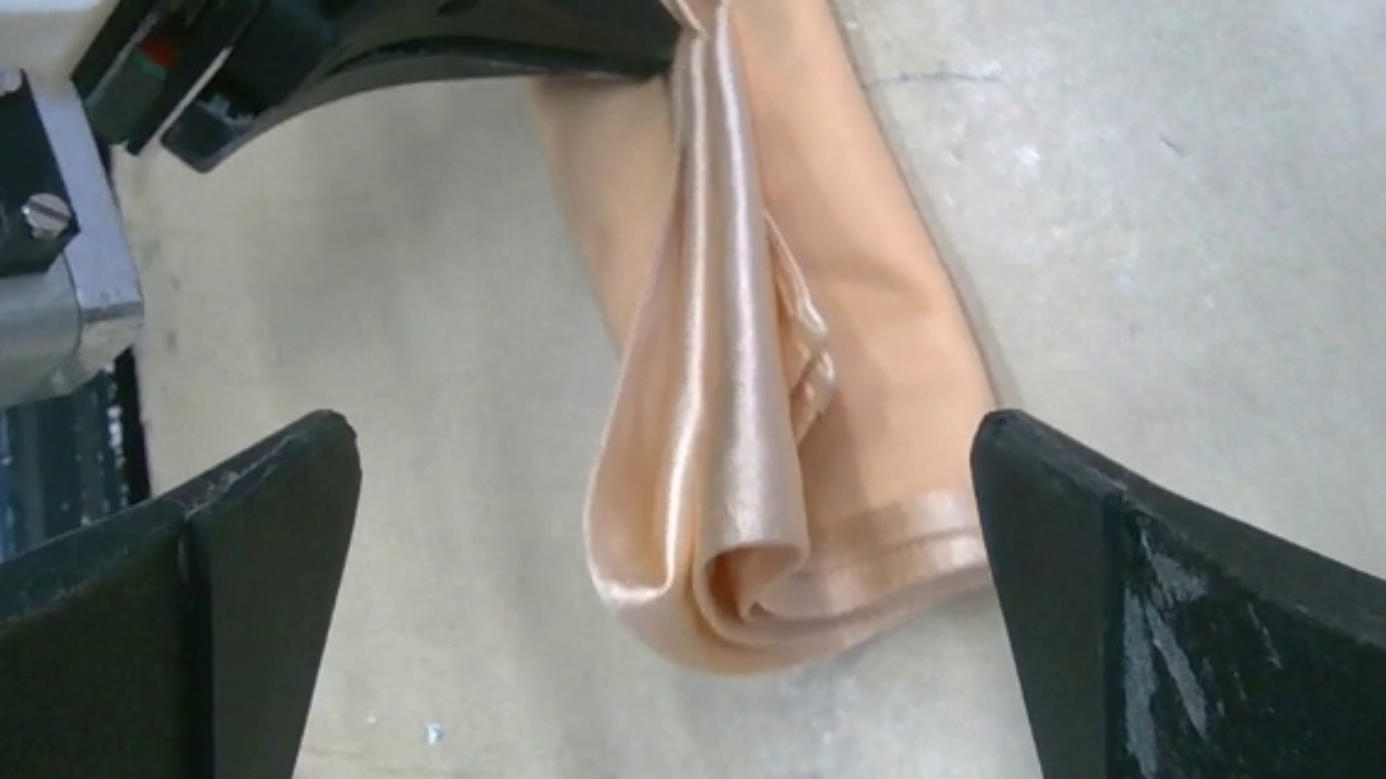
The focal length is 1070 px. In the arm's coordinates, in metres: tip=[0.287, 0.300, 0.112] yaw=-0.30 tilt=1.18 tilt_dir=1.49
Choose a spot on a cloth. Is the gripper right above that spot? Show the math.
Cloth: pixel (782, 525)
Going straight down, the gripper lands at: (801, 461)
Error right in the picture ≈ -0.002 m
Error up in the picture ≈ -0.012 m
Picture right, in the arm's axes = (cos(yaw), sin(yaw)) = (cos(-0.30), sin(-0.30)) = (0.955, -0.296)
Picture up, in the arm's axes = (-sin(yaw), cos(yaw)) = (0.296, 0.955)
Move = error right * picture right + error up * picture up = -0.002 * (0.955, -0.296) + (-0.012) * (0.296, 0.955) = (-0.005, -0.011) m
New position = tip + move = (0.287, 0.300) + (-0.005, -0.011) = (0.282, 0.289) m
Length of the move = sqrt((-0.005)^2 + (-0.011)^2) = 0.012 m
Lined up (within 0.02 m)? 0.012 < 0.02, so yes
